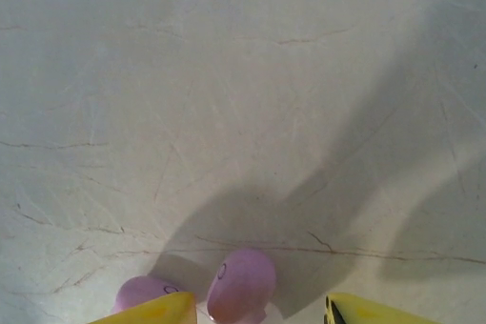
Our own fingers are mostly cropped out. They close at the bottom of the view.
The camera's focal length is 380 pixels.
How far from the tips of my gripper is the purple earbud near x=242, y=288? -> About 0.3 in straight-line.
